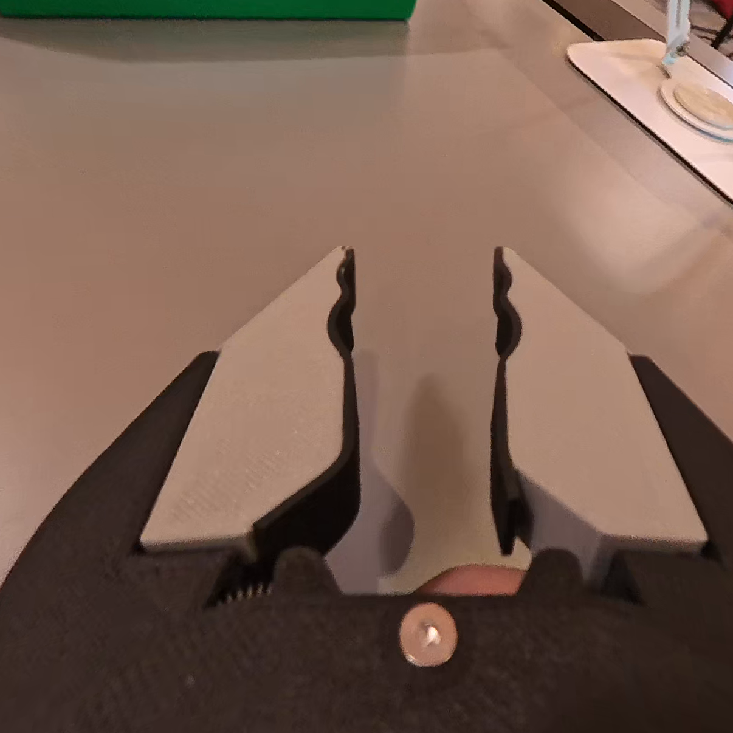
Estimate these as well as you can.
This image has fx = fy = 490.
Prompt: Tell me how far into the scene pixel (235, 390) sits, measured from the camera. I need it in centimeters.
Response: 8.9 centimeters

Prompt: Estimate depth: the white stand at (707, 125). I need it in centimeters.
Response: 34.3 centimeters

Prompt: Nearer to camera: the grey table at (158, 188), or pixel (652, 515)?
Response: pixel (652, 515)

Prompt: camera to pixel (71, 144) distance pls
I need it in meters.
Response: 0.234 meters

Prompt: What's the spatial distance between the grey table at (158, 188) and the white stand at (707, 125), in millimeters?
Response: 405 millimeters

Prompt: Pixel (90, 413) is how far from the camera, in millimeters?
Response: 178 millimeters

